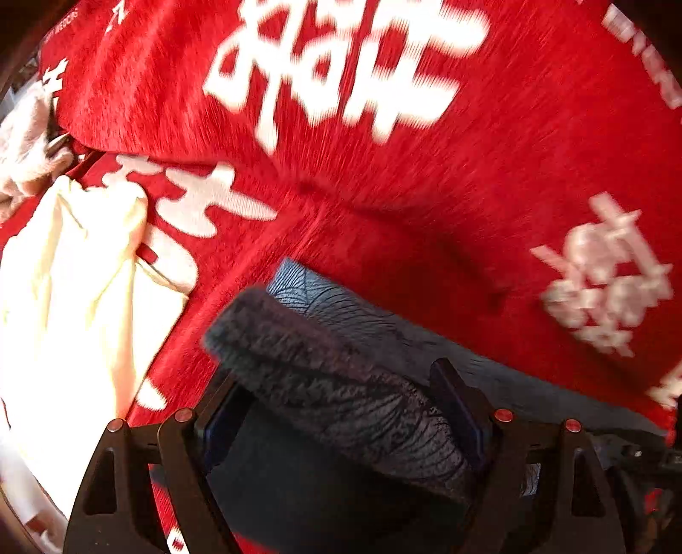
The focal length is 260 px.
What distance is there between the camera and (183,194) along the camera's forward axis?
21.1 cm

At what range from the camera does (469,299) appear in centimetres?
20.2

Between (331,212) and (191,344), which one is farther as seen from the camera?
(331,212)

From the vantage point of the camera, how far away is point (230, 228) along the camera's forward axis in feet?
0.663

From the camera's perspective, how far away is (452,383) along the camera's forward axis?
89mm

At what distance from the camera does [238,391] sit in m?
0.085

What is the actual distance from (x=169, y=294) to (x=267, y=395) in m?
0.140

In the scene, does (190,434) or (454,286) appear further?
(454,286)

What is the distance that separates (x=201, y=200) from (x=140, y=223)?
67 mm

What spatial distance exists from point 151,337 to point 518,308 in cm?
30.7

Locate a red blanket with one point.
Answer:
(383, 179)

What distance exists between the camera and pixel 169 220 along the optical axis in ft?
0.651

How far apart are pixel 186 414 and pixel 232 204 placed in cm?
19.1

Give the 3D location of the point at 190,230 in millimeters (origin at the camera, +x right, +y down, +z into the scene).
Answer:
(-133, -51, 196)

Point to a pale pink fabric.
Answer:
(22, 145)

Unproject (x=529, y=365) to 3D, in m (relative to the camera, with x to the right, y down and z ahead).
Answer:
(0.168, 0.069, 0.186)

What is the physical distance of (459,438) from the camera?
0.075 metres

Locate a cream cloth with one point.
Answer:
(72, 299)

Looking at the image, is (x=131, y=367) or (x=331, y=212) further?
(x=331, y=212)

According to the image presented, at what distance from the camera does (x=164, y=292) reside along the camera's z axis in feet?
0.547

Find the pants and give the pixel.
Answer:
[341,383]
